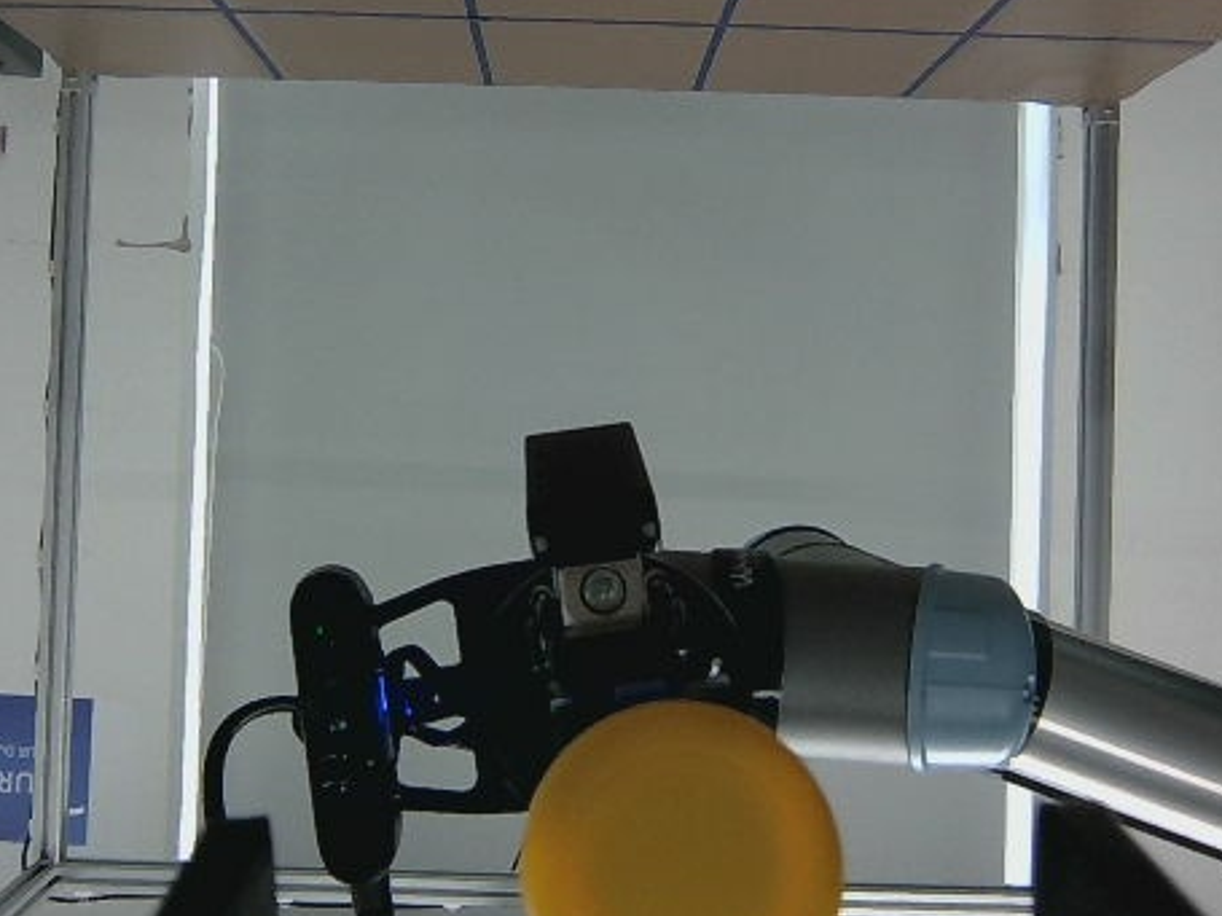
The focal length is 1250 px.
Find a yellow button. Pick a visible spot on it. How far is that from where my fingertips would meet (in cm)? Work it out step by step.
Where the fingertips would meet: at (647, 839), depth ~ 16.0 cm
Yellow button: at (678, 852), depth ~ 14.9 cm
Forward = object depth - fingertip depth = 14.9 - 16.0 = -1.1 cm
Right of the fingertips ~ 0.3 cm
Down from the fingertips ~ -0.2 cm
Distance = sqrt(forward**2 + right**2 + down**2) = sqrt((-1.1)**2 + 0.3**2 + (-0.2)**2) = 1.2 cm
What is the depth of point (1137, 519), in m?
2.42
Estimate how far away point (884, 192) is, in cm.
251.6
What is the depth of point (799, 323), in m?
2.52
